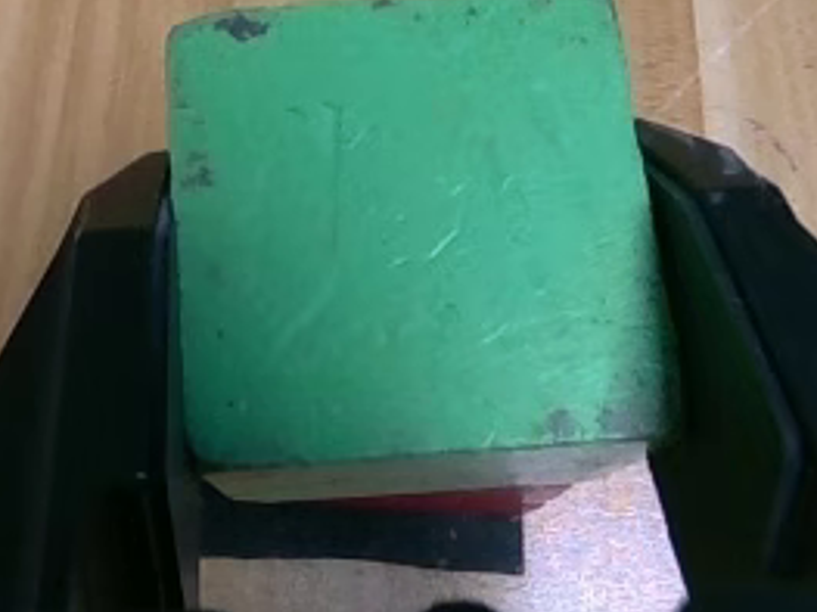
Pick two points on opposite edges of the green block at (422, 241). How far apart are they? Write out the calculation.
Physical size ≈ 4.1 cm
Opposite edges: (178, 255), (650, 228)
Size in pixels = √((650 - 178)² + (255 - 228)²) = 473 px
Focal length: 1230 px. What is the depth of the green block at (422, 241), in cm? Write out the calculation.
Depth = focal length × physical size / size in pixels = 1230 × 4.1 / 473 = 10.7 cm
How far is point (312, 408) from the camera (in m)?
0.103
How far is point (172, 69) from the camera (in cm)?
11.6
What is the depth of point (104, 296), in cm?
10.0
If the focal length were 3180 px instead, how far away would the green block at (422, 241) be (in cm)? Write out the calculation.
Depth = focal length × physical size / size in pixels = 3180 × 4.1 / 473 = 27.6 cm
